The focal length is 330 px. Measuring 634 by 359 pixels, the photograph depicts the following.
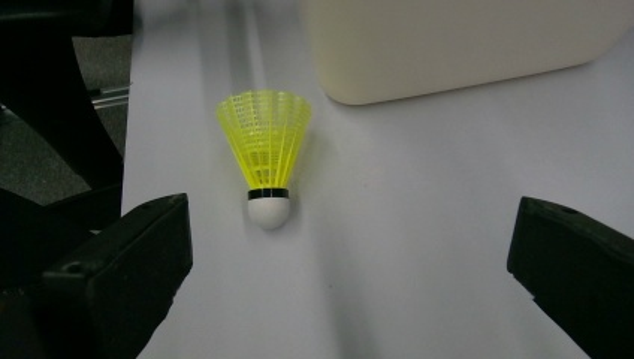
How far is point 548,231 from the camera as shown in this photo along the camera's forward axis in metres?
0.07

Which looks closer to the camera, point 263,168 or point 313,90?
point 263,168

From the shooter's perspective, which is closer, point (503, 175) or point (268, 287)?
point (268, 287)

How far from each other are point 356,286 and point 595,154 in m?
0.20

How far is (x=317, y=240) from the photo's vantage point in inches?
8.33

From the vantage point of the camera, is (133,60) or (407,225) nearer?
(407,225)

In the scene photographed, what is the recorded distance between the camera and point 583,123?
24.4 centimetres

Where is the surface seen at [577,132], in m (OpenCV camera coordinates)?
(0.195, -0.035, 0.241)

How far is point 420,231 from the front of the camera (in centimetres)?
21.1

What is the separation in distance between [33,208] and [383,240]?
0.30 meters

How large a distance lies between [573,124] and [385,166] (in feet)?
0.49

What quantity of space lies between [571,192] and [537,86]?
9.7 cm

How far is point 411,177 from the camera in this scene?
9.04 inches

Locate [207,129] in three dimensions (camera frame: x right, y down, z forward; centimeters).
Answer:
(-8.7, -4.0, 25.9)

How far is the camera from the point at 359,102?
0.25 meters

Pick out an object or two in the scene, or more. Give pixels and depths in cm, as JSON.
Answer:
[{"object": "shuttlecock", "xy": [268, 157], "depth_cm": 20.2}]

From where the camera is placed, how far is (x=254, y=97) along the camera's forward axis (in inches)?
7.71

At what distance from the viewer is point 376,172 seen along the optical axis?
0.23 meters
